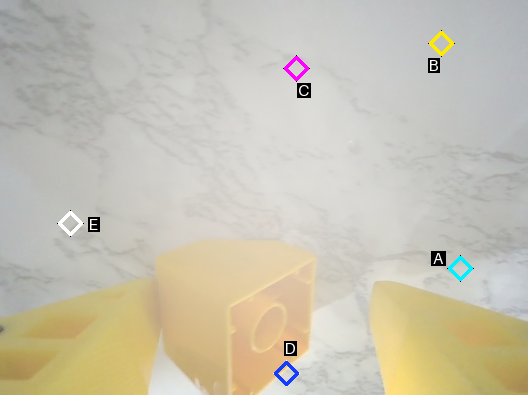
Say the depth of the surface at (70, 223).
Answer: approximately 9.4 cm
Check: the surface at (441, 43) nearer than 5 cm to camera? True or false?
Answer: false
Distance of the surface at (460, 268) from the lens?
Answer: approximately 9.5 cm
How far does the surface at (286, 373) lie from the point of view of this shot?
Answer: approximately 10.8 cm
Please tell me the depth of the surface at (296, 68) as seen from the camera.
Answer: approximately 8.1 cm
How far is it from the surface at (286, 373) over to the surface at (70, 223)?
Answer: approximately 8.4 cm
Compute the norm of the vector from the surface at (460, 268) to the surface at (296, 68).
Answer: approximately 7.5 cm
